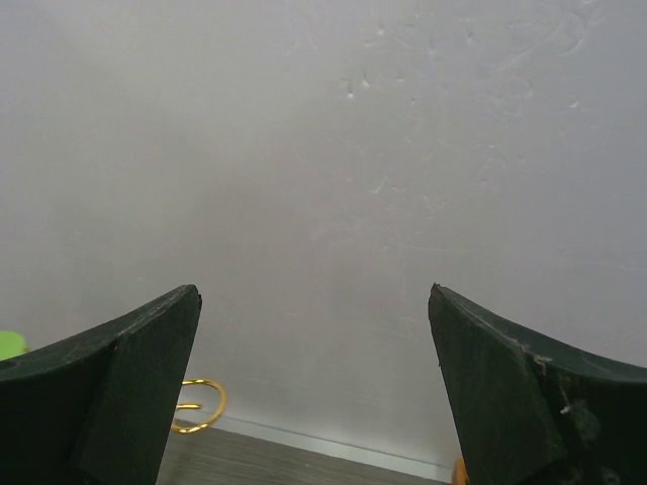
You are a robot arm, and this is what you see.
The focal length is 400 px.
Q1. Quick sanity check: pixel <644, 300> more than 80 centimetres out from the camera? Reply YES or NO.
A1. NO

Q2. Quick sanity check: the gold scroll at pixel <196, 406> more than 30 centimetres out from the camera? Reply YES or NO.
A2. YES

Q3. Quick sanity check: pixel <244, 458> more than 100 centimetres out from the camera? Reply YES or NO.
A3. NO

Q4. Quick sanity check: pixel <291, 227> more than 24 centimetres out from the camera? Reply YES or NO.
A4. YES

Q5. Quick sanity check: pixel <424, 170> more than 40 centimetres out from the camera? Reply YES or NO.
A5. NO

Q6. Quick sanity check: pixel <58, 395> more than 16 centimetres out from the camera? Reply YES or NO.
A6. NO

